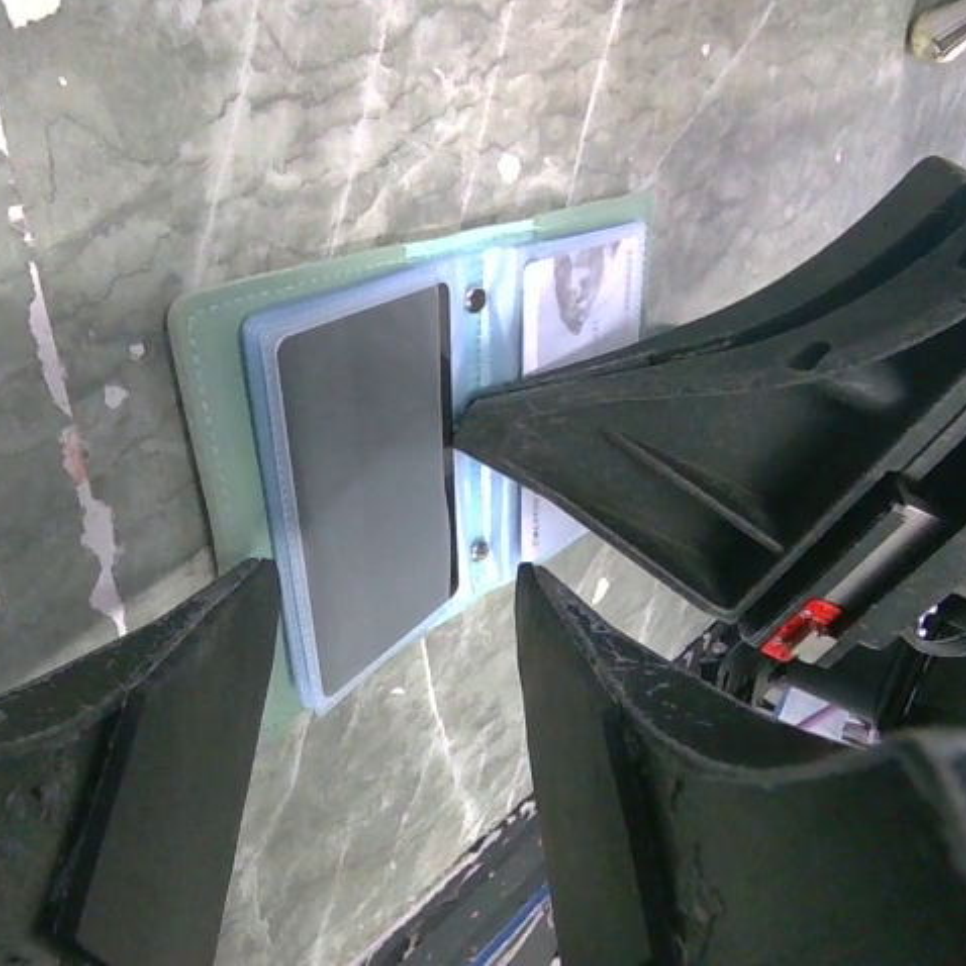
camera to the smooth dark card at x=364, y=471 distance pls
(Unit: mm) 177
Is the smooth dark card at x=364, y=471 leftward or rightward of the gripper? left
